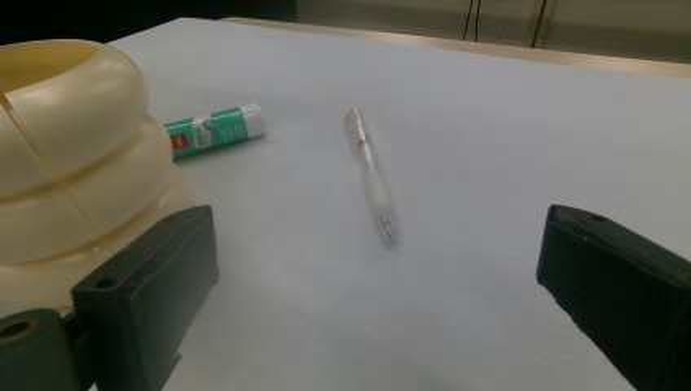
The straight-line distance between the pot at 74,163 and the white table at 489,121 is 10.2in.
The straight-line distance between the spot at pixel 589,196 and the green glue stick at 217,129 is 9.7in.
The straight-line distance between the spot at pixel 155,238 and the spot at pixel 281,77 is 13.0in.
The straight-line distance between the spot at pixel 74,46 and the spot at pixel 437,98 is 10.0in.
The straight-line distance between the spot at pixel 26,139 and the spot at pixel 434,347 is 6.6in.
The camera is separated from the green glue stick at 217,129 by 10.2in.
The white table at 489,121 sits 10.7in from the camera.
